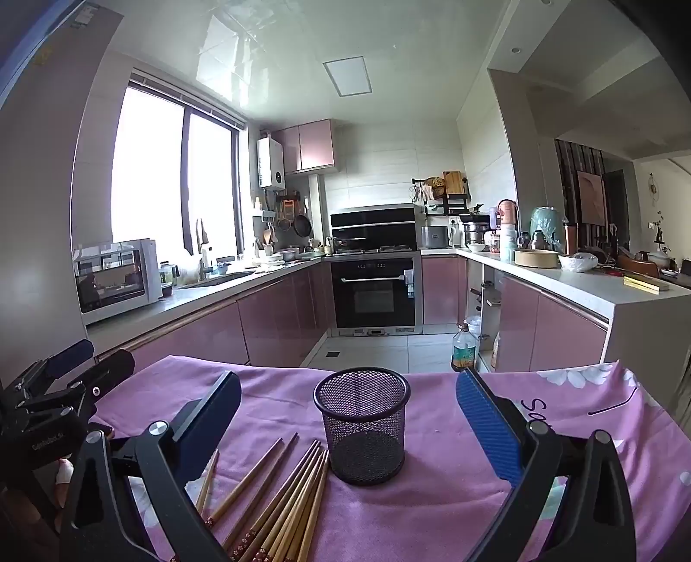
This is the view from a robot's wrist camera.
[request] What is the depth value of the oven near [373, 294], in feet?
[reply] 8.2 ft
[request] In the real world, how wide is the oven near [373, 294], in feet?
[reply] 2.7 ft
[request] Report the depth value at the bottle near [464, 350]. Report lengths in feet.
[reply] 5.5 ft
